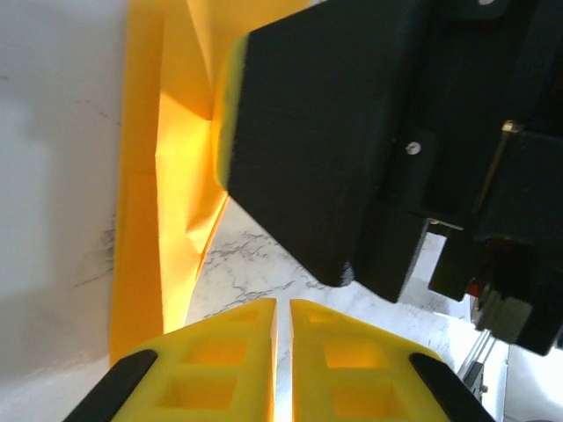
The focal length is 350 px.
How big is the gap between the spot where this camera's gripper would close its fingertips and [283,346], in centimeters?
7.2

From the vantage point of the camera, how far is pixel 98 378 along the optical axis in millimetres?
99

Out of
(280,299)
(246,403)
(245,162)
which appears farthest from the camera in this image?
(280,299)

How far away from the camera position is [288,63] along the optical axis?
0.222 ft

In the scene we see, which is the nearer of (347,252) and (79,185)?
(347,252)

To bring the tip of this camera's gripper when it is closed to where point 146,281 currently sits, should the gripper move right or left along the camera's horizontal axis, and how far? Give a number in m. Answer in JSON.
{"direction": "left", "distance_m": 0.041}

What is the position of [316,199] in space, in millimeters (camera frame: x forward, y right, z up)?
(70, 7, 2)

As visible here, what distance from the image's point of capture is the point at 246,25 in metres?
0.118

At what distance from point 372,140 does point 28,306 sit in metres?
0.090

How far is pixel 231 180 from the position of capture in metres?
0.082

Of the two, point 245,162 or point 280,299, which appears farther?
point 280,299

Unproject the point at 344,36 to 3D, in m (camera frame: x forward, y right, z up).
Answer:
(0.060, 0.011, 0.031)

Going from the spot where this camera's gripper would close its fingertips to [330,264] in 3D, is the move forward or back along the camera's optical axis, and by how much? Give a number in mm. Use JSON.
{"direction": "back", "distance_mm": 24}

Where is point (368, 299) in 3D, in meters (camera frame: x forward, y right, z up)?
(0.212, 0.054, -0.055)

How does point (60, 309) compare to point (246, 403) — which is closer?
point (246, 403)

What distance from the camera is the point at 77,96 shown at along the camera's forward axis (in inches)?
3.44

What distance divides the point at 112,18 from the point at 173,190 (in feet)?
0.161

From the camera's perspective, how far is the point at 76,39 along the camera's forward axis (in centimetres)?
8.6

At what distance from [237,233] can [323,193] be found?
6.8cm

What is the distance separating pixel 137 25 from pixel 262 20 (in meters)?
0.046

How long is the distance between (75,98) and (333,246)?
75 mm

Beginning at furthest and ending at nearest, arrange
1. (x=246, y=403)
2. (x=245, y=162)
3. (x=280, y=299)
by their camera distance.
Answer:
(x=280, y=299) > (x=245, y=162) > (x=246, y=403)

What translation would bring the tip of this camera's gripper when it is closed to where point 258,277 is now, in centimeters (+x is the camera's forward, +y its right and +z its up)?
(4.6, -1.0, 0.2)

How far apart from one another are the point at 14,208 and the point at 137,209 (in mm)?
29

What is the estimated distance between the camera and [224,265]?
0.128 meters

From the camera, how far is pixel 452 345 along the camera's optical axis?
0.360 m

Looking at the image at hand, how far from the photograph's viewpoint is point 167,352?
64mm
